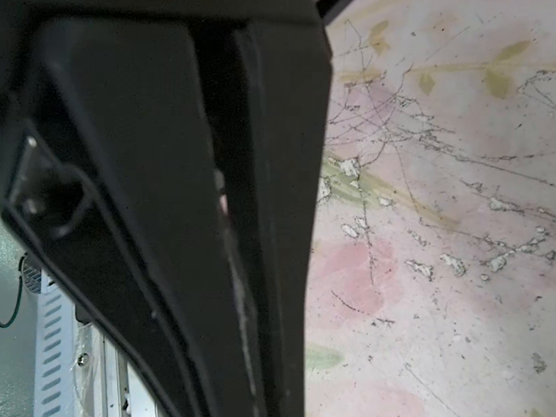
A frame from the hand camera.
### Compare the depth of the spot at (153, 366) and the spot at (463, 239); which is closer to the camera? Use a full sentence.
Of the spot at (153, 366) and the spot at (463, 239), the camera is closer to the spot at (153, 366).

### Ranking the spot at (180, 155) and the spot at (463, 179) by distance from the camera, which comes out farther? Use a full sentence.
Out of the spot at (180, 155) and the spot at (463, 179), the one further from the camera is the spot at (463, 179).

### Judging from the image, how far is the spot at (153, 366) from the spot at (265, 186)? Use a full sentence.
The segment joining the spot at (153, 366) and the spot at (265, 186) has a length of 4.3 cm.

